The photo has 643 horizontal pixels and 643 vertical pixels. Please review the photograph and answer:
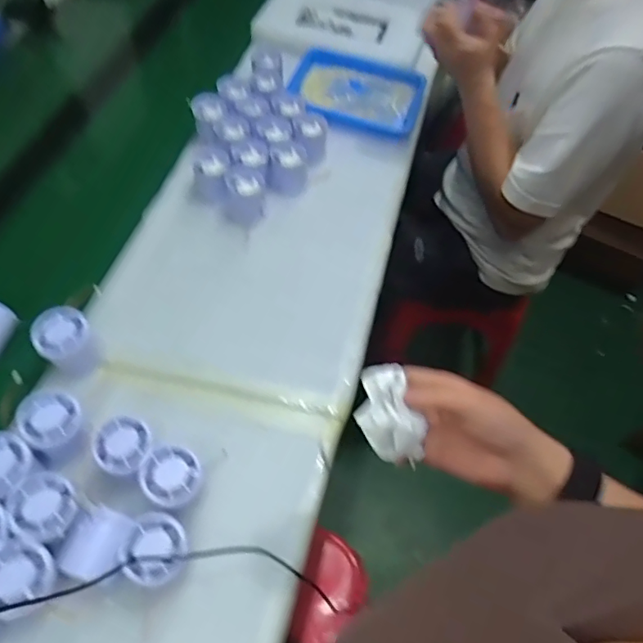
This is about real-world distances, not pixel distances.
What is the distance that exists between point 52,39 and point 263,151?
1.884 ft

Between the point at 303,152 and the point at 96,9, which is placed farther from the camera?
the point at 96,9

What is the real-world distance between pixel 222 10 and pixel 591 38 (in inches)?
36.89

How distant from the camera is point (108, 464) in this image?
1.600 feet

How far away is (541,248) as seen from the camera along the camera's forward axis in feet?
2.954

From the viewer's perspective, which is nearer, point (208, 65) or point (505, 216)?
point (505, 216)

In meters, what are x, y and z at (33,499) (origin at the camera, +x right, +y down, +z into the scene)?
(-0.256, 0.158, 0.465)

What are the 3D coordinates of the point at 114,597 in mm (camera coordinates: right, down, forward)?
(-186, 248, 470)

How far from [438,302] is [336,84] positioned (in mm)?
466

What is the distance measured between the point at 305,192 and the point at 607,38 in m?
0.464

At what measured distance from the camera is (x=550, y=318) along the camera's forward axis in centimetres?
154.7

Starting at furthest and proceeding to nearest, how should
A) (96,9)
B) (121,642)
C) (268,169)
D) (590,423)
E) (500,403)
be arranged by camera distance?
(590,423), (96,9), (268,169), (121,642), (500,403)

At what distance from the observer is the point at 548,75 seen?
0.815 metres

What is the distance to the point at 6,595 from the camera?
0.421m

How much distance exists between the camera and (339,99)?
0.902 metres

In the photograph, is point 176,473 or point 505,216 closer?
point 176,473

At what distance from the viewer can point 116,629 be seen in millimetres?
465

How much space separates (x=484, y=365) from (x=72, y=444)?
1.266 metres

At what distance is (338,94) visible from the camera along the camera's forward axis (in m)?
0.899

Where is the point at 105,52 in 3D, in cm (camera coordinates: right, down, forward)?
(-60.4, -75.0, 145.9)

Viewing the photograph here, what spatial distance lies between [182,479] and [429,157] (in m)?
0.933

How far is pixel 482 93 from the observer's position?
0.707m

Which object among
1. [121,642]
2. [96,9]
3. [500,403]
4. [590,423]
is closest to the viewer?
[500,403]
